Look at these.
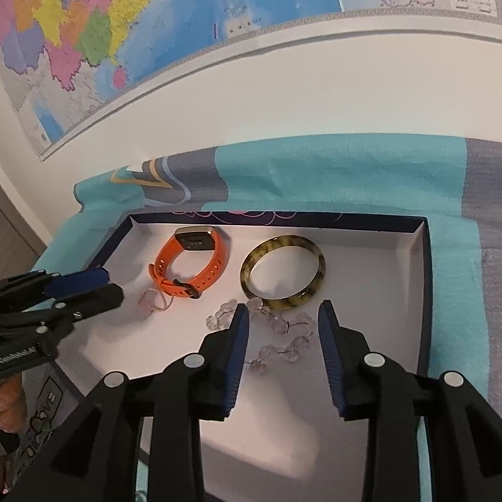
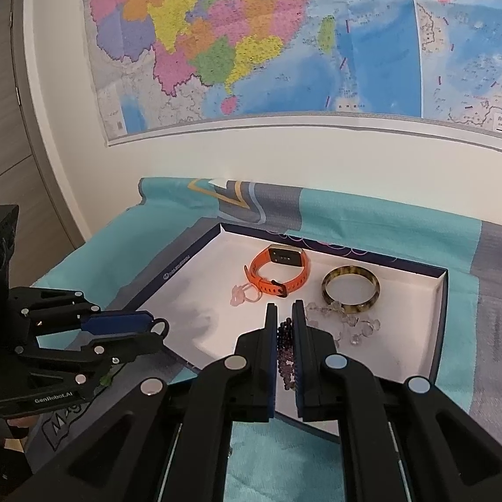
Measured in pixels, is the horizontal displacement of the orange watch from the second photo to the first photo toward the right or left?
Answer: left
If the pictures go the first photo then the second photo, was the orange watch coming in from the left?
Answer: yes
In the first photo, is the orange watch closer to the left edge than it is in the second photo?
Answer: yes
